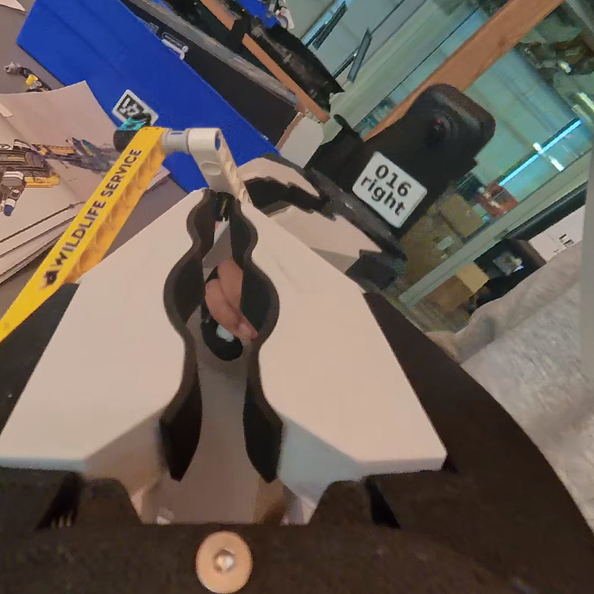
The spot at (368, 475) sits 0.068 meters from the camera.
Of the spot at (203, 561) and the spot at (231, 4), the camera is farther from the spot at (231, 4).
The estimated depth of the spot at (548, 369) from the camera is 0.300 meters.
